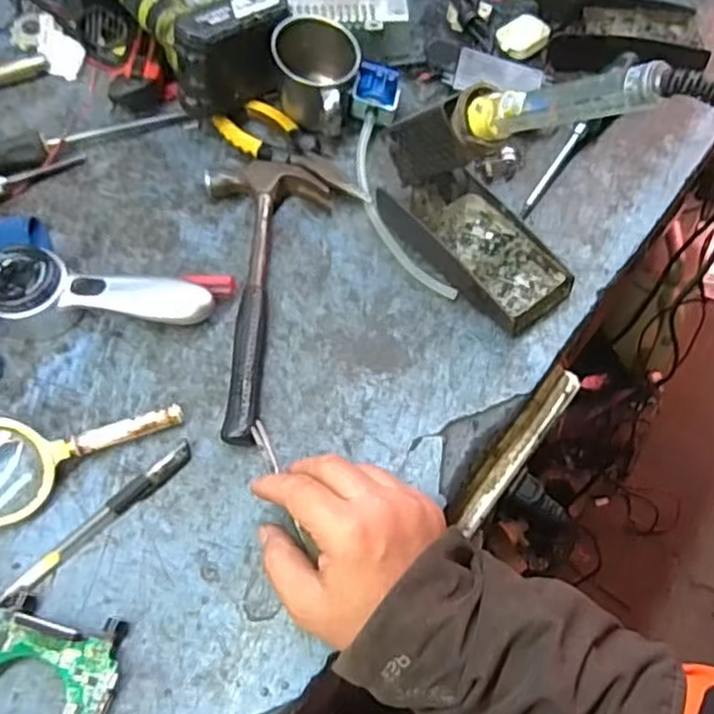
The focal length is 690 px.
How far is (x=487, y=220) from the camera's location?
0.582 meters

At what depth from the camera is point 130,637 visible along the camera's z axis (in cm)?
43.5

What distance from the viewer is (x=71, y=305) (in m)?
0.545

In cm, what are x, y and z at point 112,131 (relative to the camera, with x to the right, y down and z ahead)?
(-20.4, -18.8, 67.8)

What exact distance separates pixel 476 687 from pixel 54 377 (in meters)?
0.373

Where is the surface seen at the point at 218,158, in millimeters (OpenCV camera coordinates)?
(-113, -167, 660)

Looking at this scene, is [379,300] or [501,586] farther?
[379,300]

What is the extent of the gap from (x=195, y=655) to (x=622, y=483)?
1.045 meters

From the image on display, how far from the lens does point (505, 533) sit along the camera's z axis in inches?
47.07

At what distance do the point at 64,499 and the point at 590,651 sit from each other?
14.10 inches

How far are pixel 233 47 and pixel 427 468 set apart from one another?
0.373m

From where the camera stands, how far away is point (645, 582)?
1167mm

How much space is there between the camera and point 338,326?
0.550 metres

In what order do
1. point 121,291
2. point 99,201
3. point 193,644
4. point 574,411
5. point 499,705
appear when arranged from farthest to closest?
point 574,411 → point 99,201 → point 121,291 → point 193,644 → point 499,705

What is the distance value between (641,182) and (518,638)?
42.4 cm

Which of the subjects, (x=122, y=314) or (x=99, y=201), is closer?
(x=122, y=314)

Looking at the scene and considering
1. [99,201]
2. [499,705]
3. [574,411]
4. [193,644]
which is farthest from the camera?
[574,411]

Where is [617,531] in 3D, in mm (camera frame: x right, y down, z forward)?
(499, 336, 1227)

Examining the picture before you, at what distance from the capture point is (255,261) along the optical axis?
569mm

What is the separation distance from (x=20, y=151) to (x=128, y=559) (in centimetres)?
37.3

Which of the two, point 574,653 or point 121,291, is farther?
point 121,291

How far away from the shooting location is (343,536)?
38.8 centimetres

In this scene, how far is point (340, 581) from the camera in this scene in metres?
0.386
